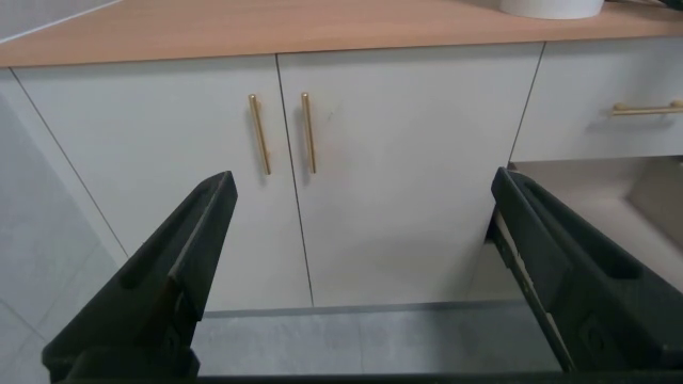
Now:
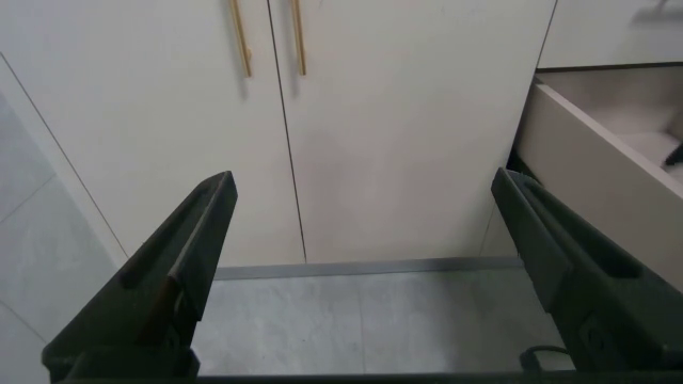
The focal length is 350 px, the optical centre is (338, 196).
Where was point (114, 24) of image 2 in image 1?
[158, 133]
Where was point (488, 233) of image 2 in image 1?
[473, 282]
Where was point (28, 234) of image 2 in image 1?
[79, 295]
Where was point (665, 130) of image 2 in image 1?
[625, 197]
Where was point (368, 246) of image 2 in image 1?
[368, 293]
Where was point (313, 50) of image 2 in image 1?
[321, 151]
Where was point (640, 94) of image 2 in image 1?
[602, 172]
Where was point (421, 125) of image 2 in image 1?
[412, 203]
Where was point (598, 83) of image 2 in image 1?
[564, 166]
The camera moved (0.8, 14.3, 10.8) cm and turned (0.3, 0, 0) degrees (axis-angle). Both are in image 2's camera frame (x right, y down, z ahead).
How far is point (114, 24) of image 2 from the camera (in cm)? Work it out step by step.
Same point in image 1: (158, 133)
Lens distortion: small
With the camera's turn undone = (158, 133) rotated by (-0.3, 0, 0) degrees = (158, 135)
Parallax in y = 135 - 24 = 111 px
Pixels from centre = 135 - 196 = -61 px
Depth = (focal length * move down - pixels from centre * move ahead) / parallax = (350 * 14.3 - (-61) * 10.8) / 111 = (5005 - (-658.8)) / 111 = 5663.8 / 111 = 51.0 cm
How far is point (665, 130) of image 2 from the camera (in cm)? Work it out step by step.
Same point in image 1: (625, 197)
Lens distortion: too large to triangulate
Depth ~ 69.8 cm
